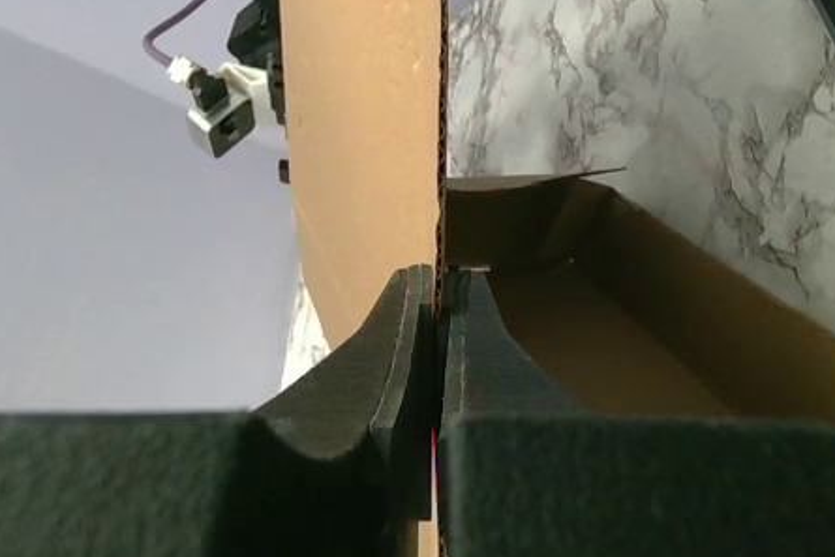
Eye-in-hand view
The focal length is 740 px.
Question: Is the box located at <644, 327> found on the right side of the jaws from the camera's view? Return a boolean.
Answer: True

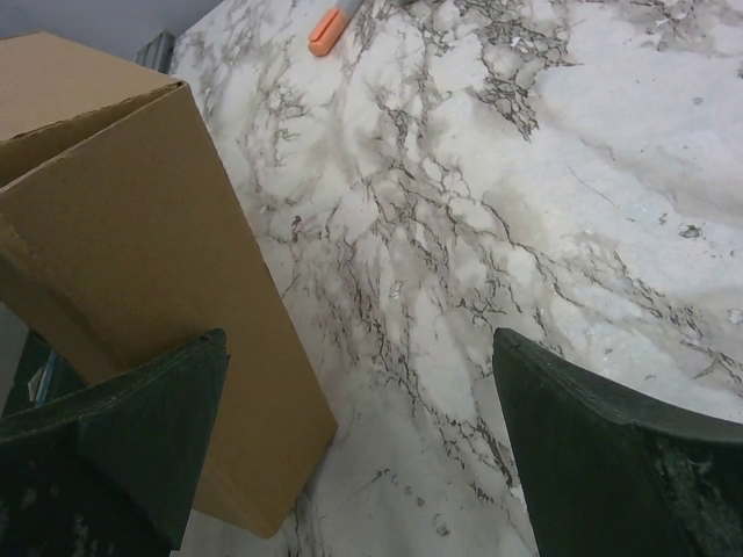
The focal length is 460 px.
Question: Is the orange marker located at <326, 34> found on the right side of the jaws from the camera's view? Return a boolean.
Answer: False

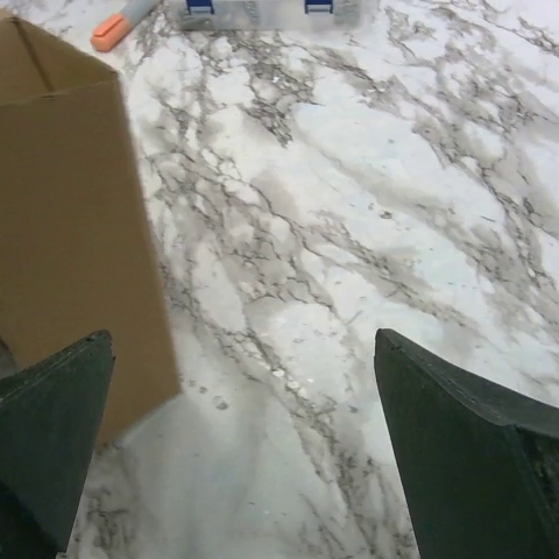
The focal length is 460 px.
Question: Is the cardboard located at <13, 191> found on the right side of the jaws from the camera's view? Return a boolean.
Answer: False

